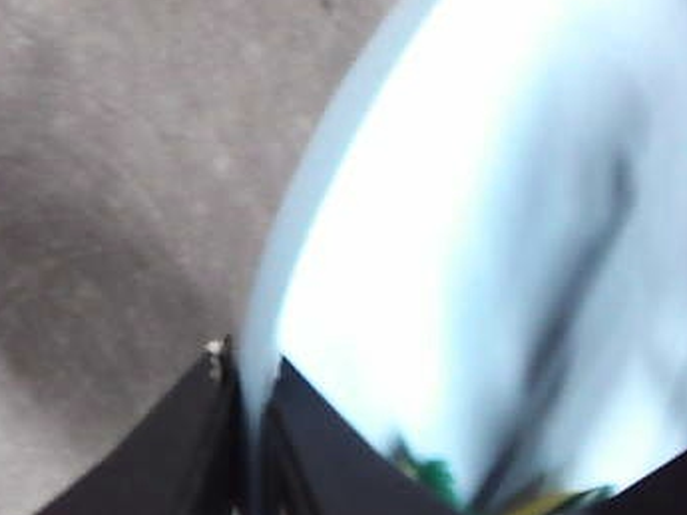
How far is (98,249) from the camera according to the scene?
0.764 feet

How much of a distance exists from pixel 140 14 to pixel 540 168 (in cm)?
13.1

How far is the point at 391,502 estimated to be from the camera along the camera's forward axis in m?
0.089

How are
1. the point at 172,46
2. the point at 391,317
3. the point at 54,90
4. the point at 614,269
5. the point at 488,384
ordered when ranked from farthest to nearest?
the point at 172,46
the point at 54,90
the point at 614,269
the point at 488,384
the point at 391,317

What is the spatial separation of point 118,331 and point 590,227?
11.8cm

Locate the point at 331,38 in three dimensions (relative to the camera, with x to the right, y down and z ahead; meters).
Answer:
(-0.004, -0.070, 0.286)

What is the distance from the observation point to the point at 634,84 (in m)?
0.192

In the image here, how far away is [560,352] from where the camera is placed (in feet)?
0.641

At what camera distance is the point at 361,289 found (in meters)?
0.150

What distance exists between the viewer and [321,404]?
0.110 metres

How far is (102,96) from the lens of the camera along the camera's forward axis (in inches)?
9.49

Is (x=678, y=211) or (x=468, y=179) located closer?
(x=468, y=179)

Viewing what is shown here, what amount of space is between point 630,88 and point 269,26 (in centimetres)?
12.2

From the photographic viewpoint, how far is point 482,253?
0.174m

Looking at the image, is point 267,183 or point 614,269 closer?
point 614,269

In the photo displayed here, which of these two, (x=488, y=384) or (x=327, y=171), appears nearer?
(x=327, y=171)

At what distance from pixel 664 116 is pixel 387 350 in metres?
0.087

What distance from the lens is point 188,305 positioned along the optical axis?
243 mm

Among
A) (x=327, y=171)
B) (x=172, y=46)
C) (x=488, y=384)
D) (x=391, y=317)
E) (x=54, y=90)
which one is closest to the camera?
(x=327, y=171)

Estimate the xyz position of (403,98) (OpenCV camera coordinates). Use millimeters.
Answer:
(10, -26, 149)

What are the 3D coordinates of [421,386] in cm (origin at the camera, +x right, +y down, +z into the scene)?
(1.4, 2.3, 16.7)

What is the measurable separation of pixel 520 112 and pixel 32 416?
0.135m

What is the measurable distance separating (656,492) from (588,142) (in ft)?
0.234
